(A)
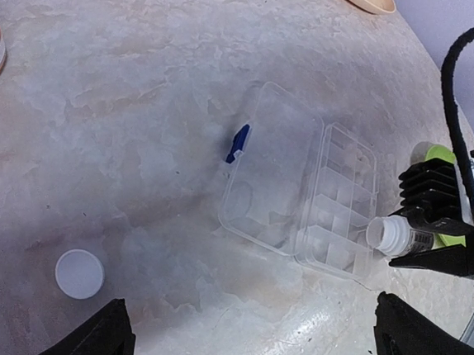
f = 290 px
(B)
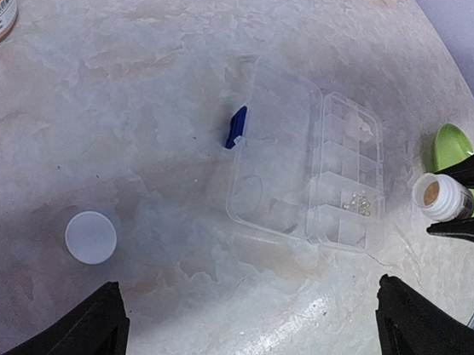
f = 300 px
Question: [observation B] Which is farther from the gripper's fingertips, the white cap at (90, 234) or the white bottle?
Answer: white bottle

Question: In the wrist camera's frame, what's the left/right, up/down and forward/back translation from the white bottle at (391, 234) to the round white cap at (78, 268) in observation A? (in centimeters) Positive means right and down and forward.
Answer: [-20.1, +0.7, -6.2]

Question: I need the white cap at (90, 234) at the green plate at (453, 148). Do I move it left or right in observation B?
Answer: right

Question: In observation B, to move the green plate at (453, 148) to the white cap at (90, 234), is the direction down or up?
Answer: down

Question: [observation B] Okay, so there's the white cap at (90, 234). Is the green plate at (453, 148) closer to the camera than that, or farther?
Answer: farther

